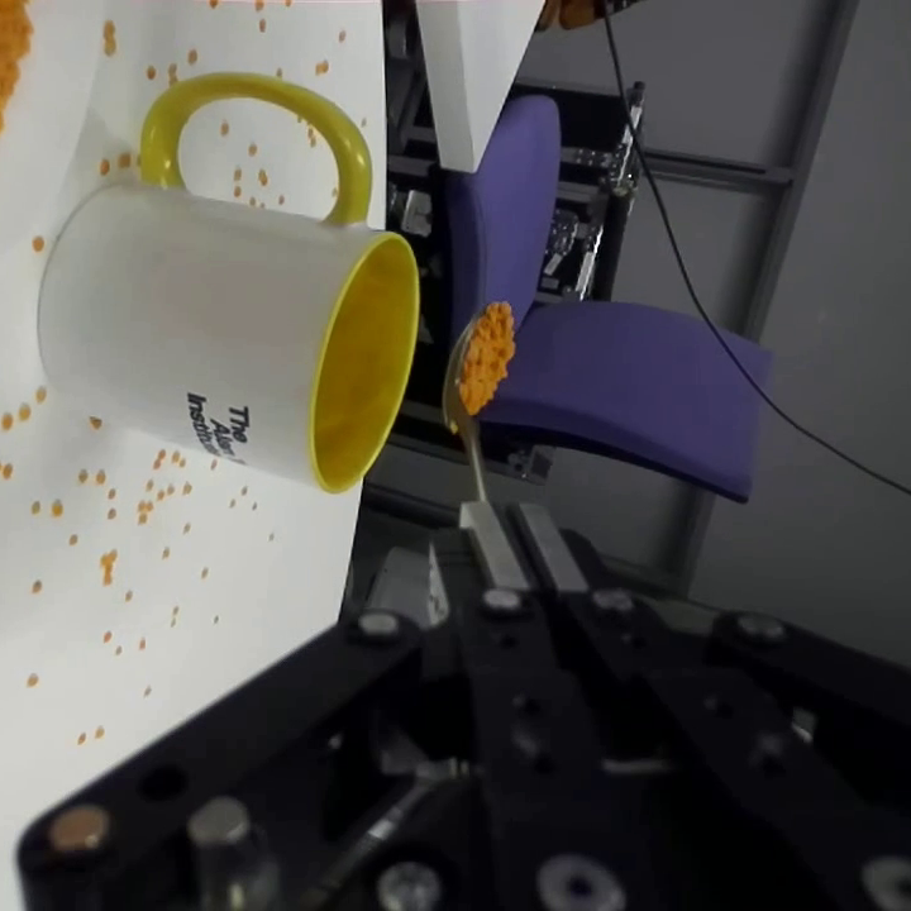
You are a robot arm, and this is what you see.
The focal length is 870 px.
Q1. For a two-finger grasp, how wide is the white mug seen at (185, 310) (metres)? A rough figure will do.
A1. 0.11 m.

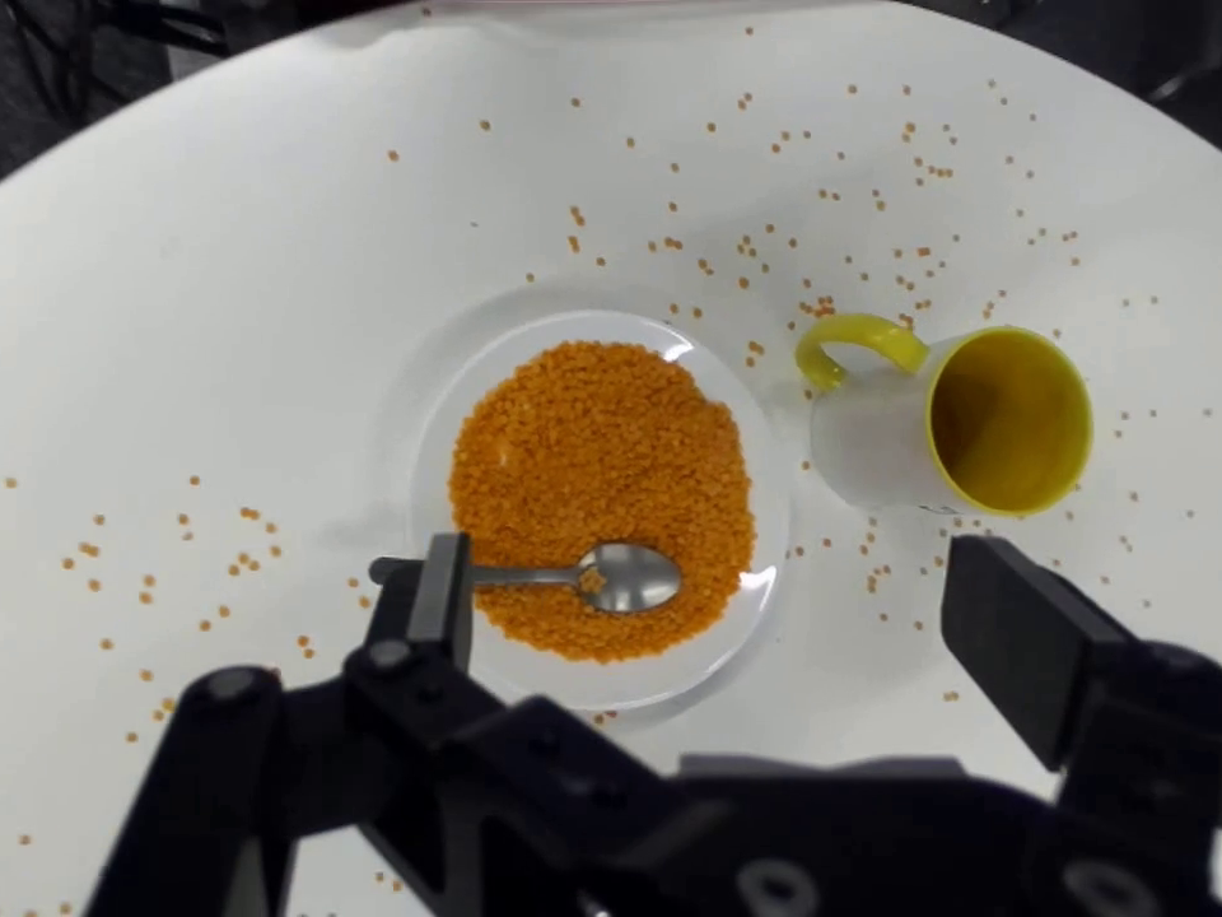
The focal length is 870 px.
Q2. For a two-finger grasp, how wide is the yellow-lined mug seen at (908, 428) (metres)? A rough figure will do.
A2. 0.08 m.

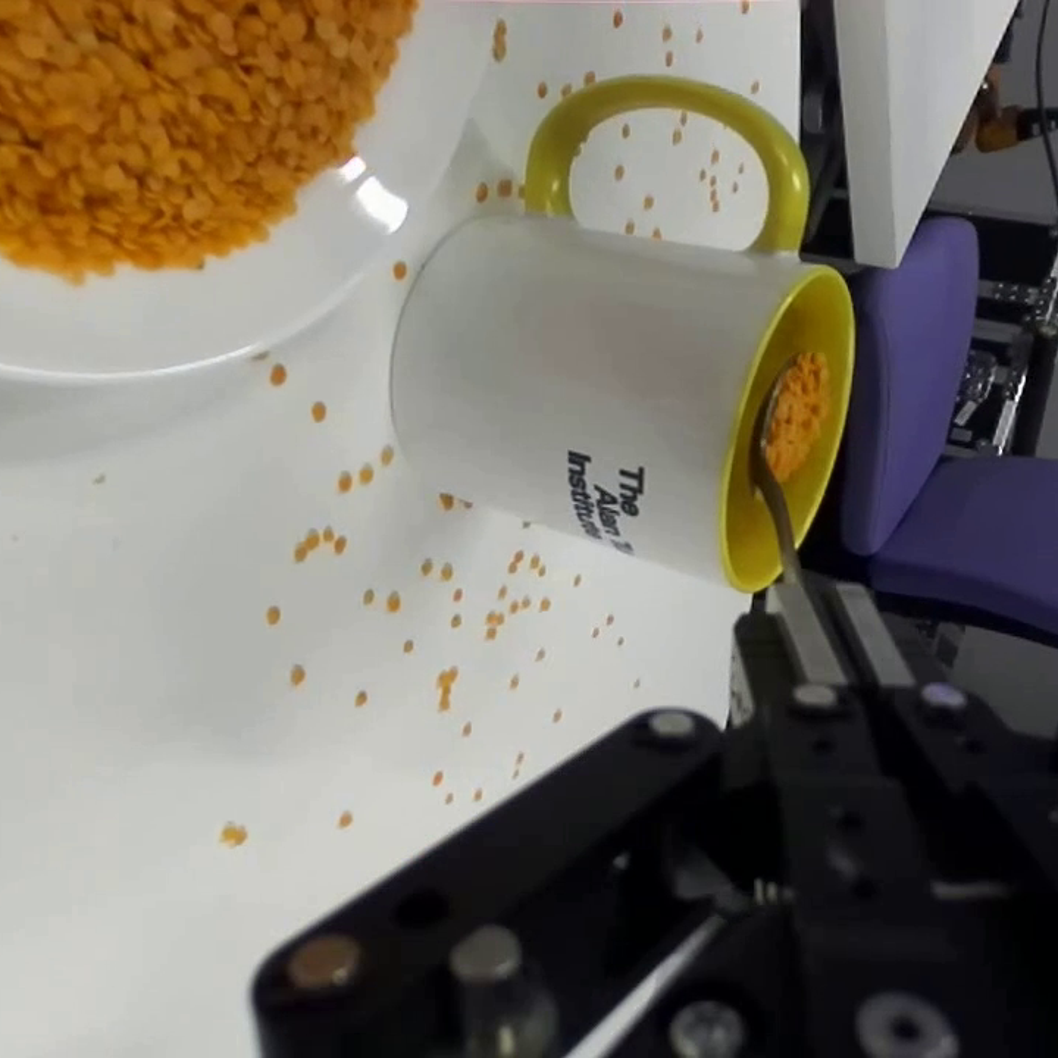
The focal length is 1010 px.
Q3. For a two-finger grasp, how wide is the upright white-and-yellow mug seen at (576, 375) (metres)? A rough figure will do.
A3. 0.11 m.

